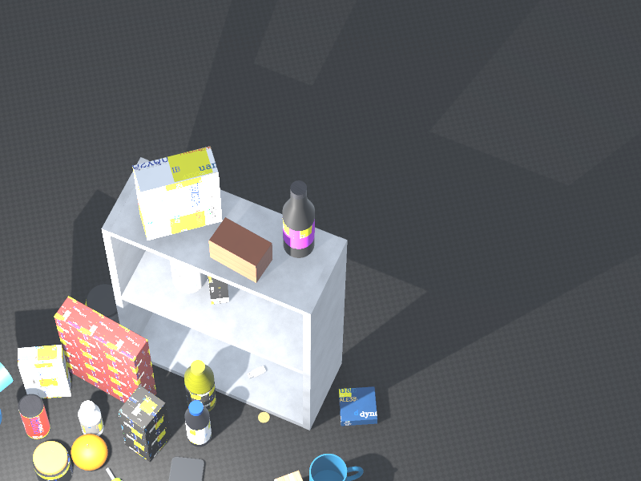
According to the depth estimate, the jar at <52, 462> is 4.32 meters from the camera.
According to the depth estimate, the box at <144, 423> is 4.26 meters from the camera.
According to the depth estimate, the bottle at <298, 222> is 3.84 meters from the camera.
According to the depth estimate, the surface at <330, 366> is 4.39 meters from the camera.
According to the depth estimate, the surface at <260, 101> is 4.82 meters from the camera.
